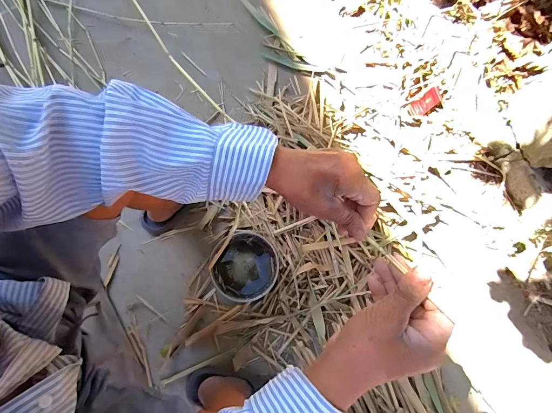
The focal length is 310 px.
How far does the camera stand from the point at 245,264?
0.786 meters

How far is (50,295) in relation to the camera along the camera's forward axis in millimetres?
362

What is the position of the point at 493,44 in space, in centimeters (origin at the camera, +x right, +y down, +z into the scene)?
(62.1, -46.3, 87.2)

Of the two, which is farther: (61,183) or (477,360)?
(477,360)

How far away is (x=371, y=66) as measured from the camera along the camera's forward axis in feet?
3.131

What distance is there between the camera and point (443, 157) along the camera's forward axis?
2.947ft

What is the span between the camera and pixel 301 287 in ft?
2.561

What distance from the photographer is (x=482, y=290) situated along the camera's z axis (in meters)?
0.834

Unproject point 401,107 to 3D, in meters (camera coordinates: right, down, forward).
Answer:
(0.373, -0.294, 0.907)

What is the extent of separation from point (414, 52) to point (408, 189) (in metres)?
0.420

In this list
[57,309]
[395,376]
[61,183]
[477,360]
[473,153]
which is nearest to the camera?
[395,376]

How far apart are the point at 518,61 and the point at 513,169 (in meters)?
0.292

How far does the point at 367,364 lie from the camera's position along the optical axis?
0.835 feet

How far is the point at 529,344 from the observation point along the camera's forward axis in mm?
799

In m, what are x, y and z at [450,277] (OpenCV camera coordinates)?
(0.471, 0.193, 0.825)

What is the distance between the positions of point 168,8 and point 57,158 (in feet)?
3.012

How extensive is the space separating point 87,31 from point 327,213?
1003 millimetres

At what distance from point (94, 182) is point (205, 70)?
2.423ft

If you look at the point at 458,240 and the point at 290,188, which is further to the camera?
the point at 458,240

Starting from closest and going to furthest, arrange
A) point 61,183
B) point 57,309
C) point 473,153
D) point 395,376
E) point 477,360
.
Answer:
point 395,376 < point 61,183 < point 57,309 < point 477,360 < point 473,153

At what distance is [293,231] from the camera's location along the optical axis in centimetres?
77.3

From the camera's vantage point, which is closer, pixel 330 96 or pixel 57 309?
pixel 57 309

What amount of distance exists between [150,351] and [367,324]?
65.3cm
